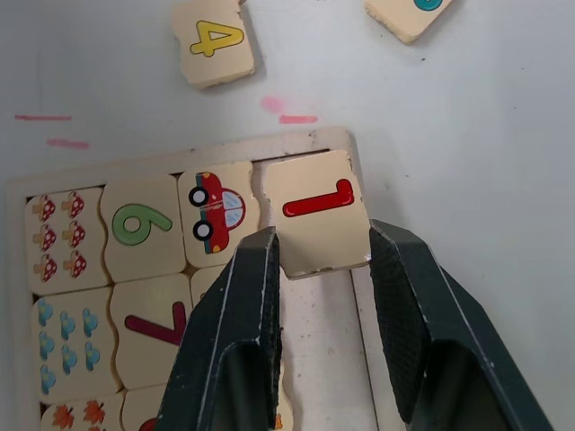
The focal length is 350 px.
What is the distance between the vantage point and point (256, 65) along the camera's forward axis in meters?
0.136

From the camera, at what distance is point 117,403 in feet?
0.386

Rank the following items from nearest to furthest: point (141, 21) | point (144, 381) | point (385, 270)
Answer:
point (385, 270) < point (144, 381) < point (141, 21)

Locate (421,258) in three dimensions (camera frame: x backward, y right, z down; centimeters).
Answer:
(-7.5, 2.9, 1.0)

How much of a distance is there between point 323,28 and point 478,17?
0.204 feet

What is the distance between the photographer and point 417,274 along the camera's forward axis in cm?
7.1

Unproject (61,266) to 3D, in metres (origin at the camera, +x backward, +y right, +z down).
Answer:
(-0.124, -0.080, 0.019)

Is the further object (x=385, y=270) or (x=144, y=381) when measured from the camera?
(x=144, y=381)

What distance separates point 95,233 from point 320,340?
0.290 feet

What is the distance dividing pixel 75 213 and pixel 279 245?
8.1 cm

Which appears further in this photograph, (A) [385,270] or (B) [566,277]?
(B) [566,277]

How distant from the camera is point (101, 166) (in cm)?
13.0

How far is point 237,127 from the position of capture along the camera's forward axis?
0.133m

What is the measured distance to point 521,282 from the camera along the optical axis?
12.7 centimetres

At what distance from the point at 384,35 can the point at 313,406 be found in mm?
141

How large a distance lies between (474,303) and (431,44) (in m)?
0.112

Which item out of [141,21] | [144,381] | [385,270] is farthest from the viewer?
[141,21]

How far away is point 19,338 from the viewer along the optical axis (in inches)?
4.85

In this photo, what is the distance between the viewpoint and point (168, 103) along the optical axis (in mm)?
135

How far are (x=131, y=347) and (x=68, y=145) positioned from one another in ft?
0.260

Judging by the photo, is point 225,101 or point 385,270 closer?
point 385,270

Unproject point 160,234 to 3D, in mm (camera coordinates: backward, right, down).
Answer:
(-124, -45, 8)

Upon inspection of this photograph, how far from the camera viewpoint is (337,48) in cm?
13.7
